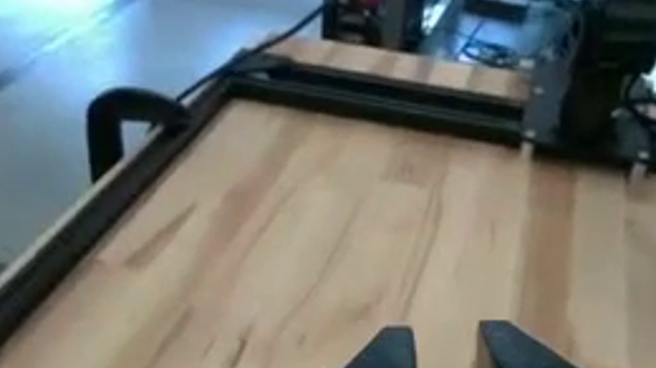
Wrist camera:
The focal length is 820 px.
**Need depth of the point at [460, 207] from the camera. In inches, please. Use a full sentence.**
Seen from the camera, the point at [460, 207] lies at a depth of 28 inches.

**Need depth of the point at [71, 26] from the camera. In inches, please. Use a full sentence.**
Seen from the camera, the point at [71, 26] lies at a depth of 129 inches.

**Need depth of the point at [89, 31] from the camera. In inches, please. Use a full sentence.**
Seen from the camera, the point at [89, 31] lies at a depth of 128 inches.

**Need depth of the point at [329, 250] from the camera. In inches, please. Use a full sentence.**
Seen from the camera, the point at [329, 250] lies at a depth of 26 inches.

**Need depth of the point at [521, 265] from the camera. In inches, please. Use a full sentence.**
Seen from the camera, the point at [521, 265] lies at a depth of 25 inches.

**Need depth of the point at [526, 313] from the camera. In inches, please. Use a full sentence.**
Seen from the camera, the point at [526, 313] lies at a depth of 24 inches.

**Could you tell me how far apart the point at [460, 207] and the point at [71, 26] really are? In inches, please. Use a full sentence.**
The vector from the point at [460, 207] to the point at [71, 26] has a length of 113 inches.

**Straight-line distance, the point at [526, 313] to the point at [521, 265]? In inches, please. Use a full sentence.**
A straight line from the point at [526, 313] to the point at [521, 265] would be 2 inches long.

